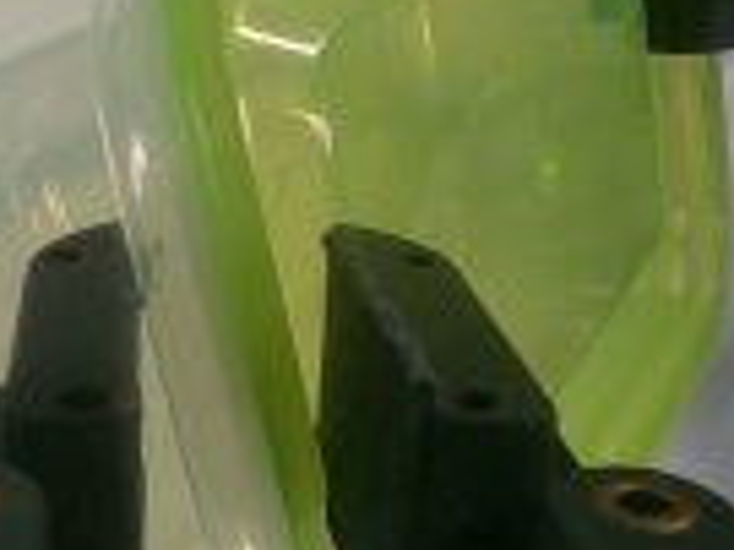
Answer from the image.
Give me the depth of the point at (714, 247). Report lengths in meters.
0.250 meters
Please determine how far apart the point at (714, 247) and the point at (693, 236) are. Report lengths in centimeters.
0.5 centimeters
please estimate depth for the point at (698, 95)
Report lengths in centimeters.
23.4 centimeters
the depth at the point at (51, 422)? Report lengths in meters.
0.079 meters
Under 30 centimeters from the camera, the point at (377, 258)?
yes
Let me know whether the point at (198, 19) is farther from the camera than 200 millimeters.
no
